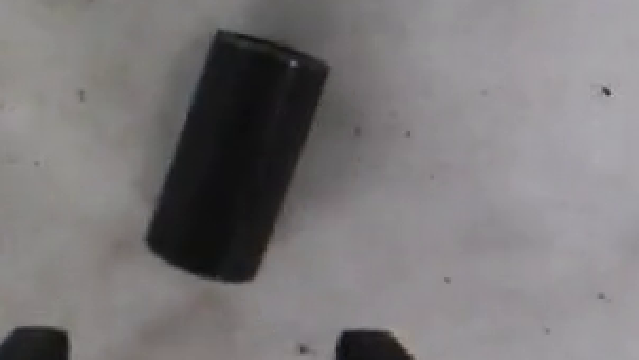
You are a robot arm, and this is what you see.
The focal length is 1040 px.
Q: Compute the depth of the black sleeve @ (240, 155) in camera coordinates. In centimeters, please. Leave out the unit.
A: 14.3
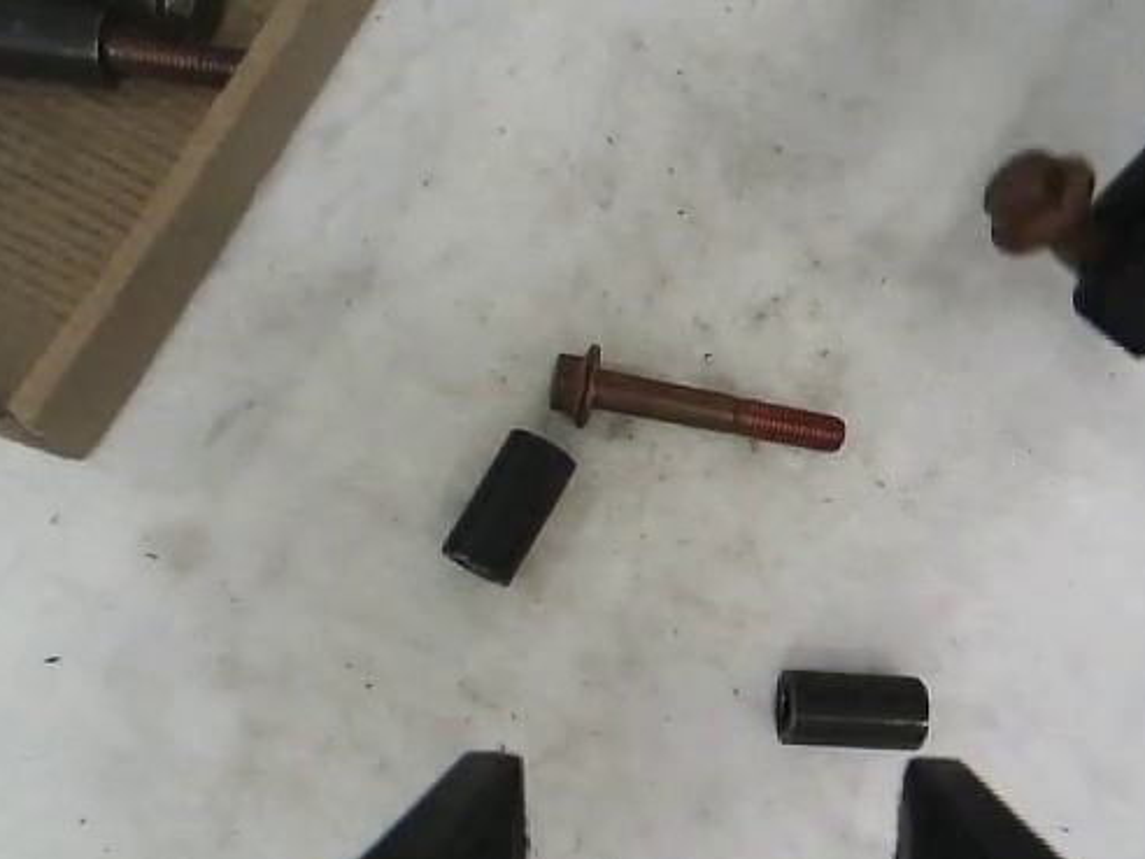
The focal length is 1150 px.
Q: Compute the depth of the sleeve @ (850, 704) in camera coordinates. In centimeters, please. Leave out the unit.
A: 26.6
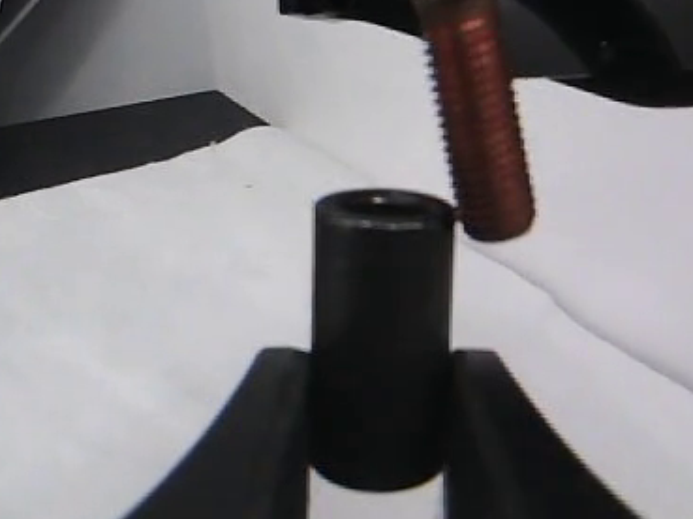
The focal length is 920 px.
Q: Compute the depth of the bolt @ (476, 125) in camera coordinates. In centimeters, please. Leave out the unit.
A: 10.3
